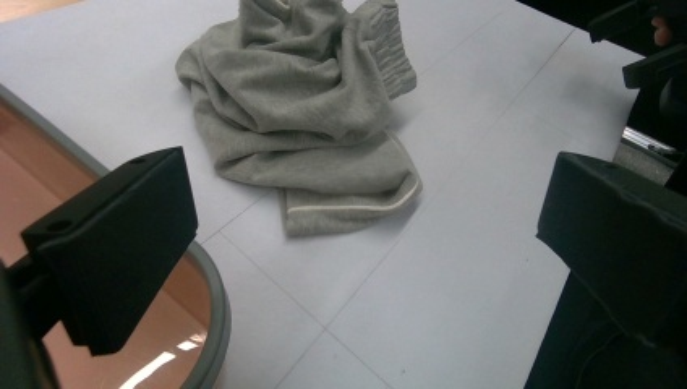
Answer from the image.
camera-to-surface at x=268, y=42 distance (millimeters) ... 243
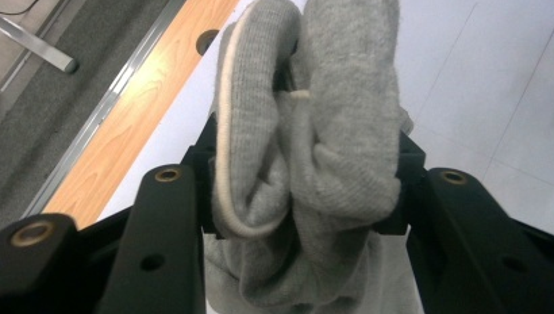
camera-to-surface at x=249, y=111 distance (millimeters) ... 78
